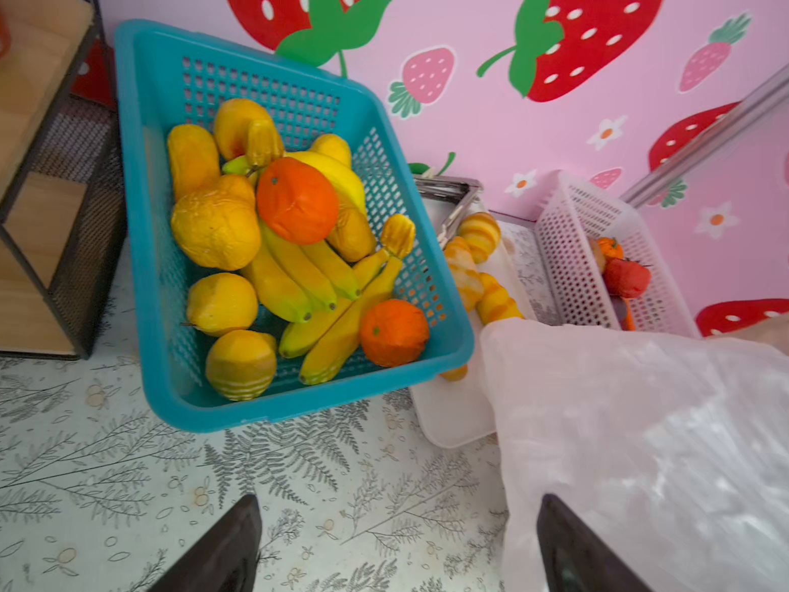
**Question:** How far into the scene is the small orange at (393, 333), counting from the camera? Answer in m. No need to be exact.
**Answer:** 0.32 metres

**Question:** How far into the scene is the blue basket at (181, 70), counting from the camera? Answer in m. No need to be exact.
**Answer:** 0.33 metres

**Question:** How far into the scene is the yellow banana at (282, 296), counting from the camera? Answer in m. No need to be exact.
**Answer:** 0.31 metres

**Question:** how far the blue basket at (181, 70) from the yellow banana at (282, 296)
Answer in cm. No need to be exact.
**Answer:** 24 centimetres

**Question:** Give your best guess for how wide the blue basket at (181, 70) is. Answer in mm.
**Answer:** 264 millimetres

